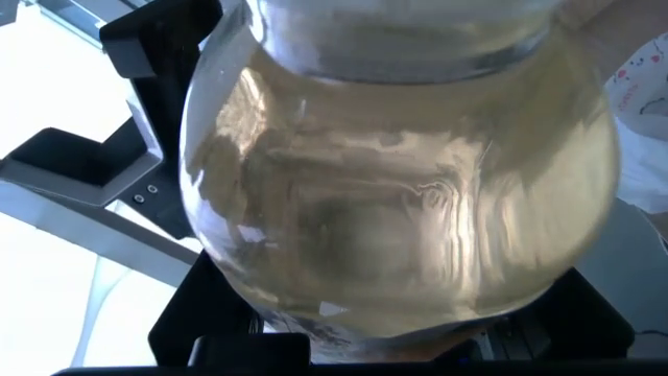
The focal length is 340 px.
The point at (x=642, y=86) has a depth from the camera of 49.5 centimeters.
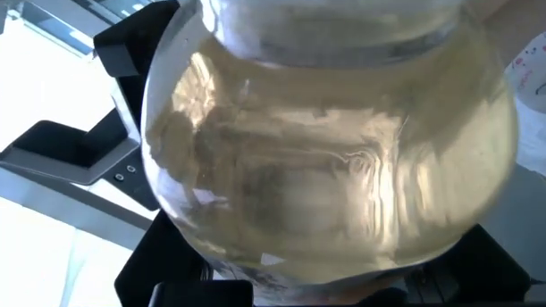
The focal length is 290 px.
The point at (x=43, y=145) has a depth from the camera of 25.8 centimeters.
